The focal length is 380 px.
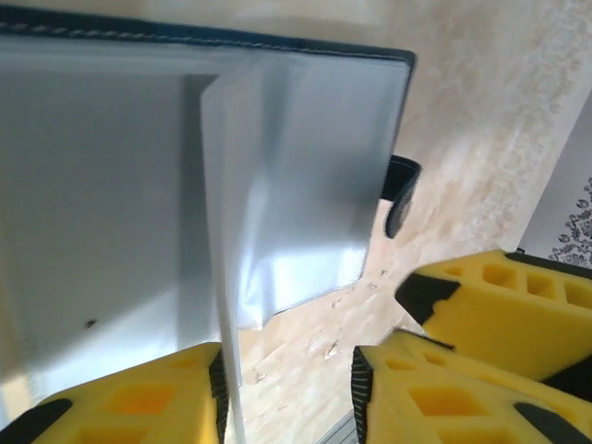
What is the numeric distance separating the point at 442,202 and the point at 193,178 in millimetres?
209

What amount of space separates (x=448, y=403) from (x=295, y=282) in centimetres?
8.2

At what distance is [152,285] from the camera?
10.1 cm

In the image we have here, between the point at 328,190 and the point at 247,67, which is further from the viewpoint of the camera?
the point at 328,190

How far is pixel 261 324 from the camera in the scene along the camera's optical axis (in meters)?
0.145

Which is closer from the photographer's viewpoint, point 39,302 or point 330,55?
point 39,302

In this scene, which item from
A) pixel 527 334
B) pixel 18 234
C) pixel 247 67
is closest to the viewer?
pixel 18 234

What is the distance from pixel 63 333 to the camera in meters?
0.088

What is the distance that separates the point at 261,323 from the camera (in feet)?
0.474

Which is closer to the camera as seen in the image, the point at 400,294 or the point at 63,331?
the point at 63,331

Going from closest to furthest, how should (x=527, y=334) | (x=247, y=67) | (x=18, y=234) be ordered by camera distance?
(x=18, y=234)
(x=247, y=67)
(x=527, y=334)

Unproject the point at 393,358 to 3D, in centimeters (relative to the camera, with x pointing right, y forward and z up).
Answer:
(2.1, 8.2, -2.9)

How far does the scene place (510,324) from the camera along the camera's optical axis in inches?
4.77

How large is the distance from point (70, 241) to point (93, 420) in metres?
0.039

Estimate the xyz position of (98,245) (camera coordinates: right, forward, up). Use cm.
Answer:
(-4.4, 8.5, -0.5)

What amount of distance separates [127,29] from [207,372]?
72 millimetres

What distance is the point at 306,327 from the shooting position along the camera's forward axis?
0.649 feet

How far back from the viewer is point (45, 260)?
78 mm

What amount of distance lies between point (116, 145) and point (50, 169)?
0.014 meters

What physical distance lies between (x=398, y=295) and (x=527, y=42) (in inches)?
8.68

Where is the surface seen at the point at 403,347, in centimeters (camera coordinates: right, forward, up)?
(2.8, 9.9, -3.3)

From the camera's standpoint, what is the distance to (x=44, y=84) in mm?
68

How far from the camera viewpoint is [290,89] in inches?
4.26
